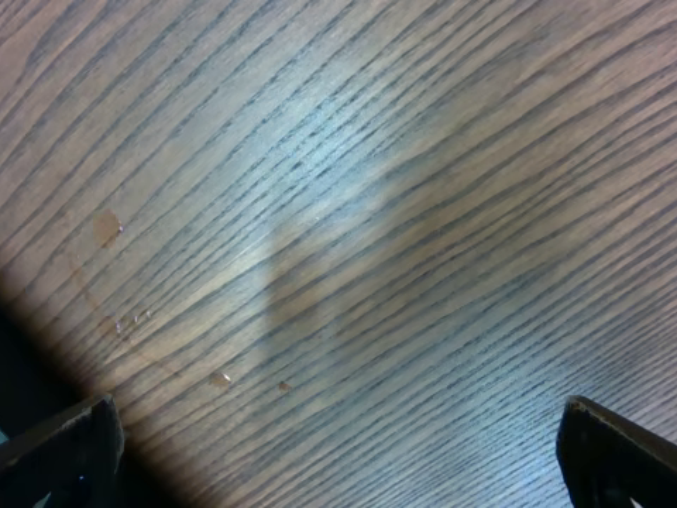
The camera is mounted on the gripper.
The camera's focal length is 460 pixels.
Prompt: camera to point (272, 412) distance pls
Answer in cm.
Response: 19.4 cm

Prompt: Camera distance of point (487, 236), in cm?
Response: 17.4 cm

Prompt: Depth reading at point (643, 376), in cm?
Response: 17.7 cm

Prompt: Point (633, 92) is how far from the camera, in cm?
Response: 16.1 cm

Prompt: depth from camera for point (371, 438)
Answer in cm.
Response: 19.1 cm

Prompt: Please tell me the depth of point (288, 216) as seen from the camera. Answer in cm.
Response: 17.9 cm

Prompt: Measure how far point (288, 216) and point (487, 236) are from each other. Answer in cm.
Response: 7.7 cm

